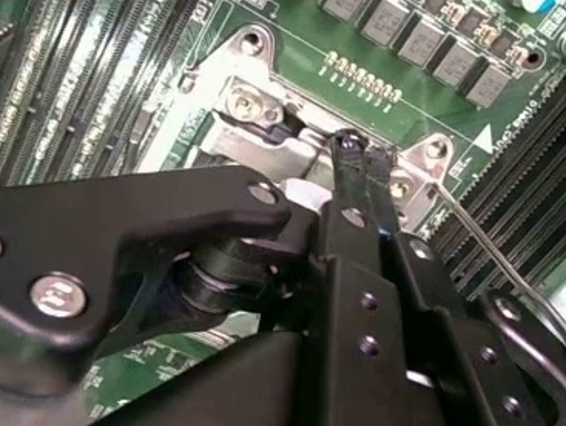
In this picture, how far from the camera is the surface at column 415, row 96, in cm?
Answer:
15.4 cm
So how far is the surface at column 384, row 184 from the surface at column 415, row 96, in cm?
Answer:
2.5 cm
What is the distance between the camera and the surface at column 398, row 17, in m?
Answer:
0.137 m
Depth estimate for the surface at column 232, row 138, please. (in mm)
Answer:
152 mm
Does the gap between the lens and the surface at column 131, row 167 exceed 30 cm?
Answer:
no
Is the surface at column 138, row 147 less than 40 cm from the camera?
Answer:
yes
